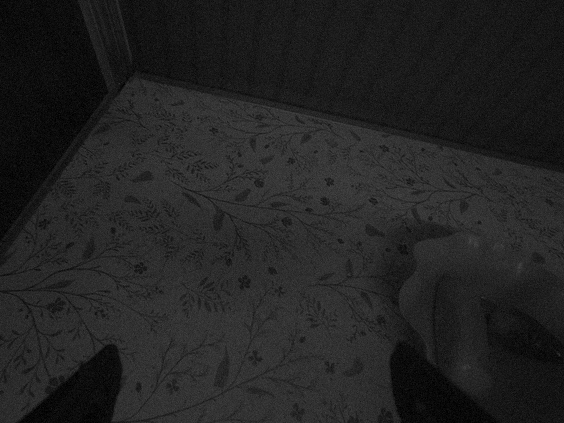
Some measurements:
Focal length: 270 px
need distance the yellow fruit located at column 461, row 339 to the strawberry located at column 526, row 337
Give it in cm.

approx. 7.5 centimetres

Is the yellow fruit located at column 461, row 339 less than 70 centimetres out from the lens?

yes

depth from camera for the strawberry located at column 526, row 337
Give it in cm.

approx. 32.6 centimetres

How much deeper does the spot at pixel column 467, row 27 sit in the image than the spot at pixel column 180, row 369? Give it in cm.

approx. 16.4 centimetres

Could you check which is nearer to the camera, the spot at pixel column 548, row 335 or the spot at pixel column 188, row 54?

the spot at pixel column 548, row 335

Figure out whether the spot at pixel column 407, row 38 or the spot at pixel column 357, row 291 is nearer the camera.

the spot at pixel column 357, row 291

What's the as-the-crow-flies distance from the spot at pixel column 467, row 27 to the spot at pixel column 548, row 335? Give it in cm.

approx. 40.6 centimetres

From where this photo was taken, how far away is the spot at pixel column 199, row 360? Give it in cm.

approx. 28.7 centimetres

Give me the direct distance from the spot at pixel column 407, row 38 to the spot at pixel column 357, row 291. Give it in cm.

approx. 38.7 centimetres

